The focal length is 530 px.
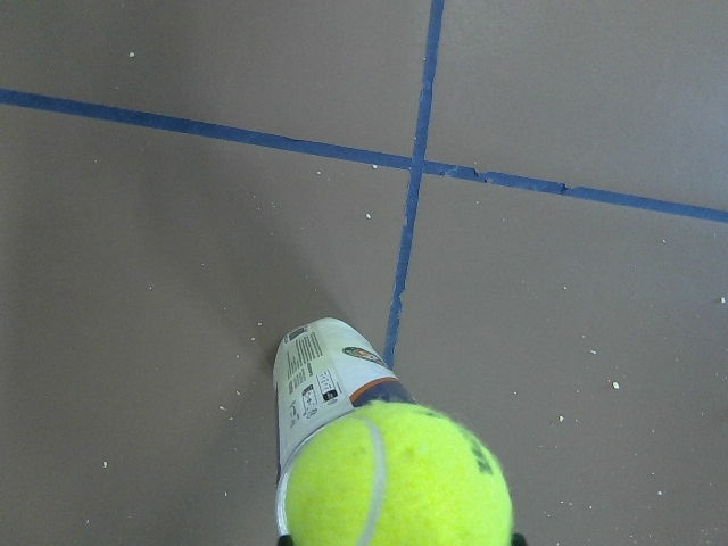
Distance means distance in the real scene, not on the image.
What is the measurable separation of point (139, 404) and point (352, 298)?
0.580 feet

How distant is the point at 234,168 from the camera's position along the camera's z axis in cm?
38.6

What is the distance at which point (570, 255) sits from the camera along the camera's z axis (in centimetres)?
44.1

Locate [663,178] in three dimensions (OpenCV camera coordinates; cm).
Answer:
(25.5, -8.3, 44.8)

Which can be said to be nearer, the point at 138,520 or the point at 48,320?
the point at 48,320

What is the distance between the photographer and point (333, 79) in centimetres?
39.1

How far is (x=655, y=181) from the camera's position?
447mm

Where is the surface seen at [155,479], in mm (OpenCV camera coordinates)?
(-158, 155, 400)

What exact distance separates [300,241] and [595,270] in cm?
24.9

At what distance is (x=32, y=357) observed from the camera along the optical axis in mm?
375

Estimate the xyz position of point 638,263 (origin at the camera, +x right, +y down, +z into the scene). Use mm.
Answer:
(236, -10, 453)

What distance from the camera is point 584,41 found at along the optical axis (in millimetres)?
422

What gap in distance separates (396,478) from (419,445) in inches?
0.46

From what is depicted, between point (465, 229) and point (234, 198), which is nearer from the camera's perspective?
point (234, 198)

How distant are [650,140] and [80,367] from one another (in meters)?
0.484

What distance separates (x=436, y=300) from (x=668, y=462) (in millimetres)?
273

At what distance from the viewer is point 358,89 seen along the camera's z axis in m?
0.395

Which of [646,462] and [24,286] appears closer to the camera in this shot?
[24,286]

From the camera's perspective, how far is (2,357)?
371 millimetres

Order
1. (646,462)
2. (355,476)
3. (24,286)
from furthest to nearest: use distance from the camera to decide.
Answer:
(646,462)
(24,286)
(355,476)

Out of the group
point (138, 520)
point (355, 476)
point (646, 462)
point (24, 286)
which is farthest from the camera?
point (646, 462)

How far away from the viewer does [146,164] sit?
0.375 meters

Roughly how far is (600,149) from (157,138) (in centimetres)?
34.6
